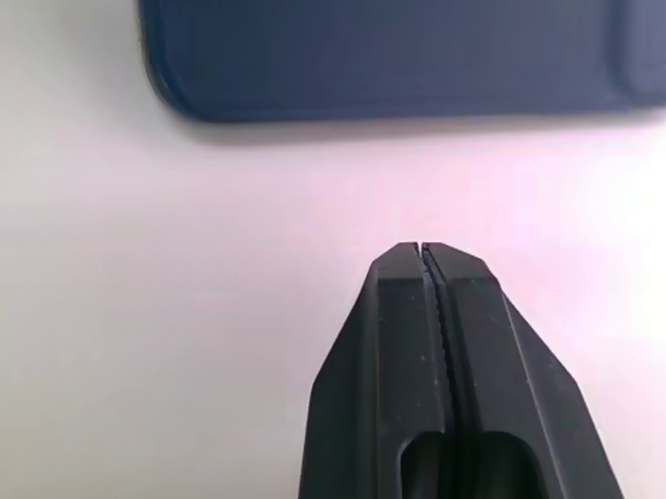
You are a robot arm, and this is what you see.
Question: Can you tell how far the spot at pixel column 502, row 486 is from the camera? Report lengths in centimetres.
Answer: 5.8 cm

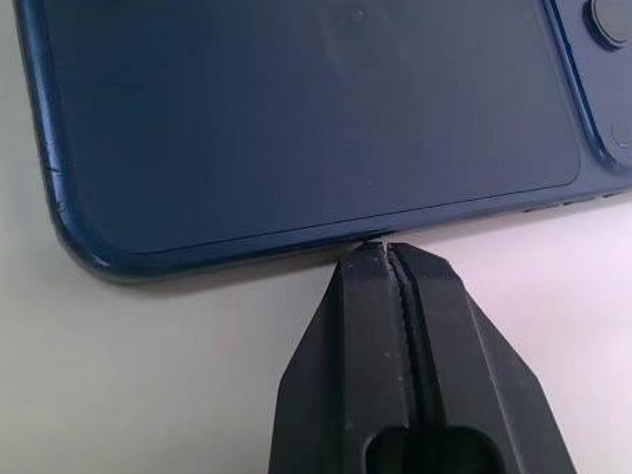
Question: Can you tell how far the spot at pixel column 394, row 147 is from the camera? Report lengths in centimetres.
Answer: 10.7 cm

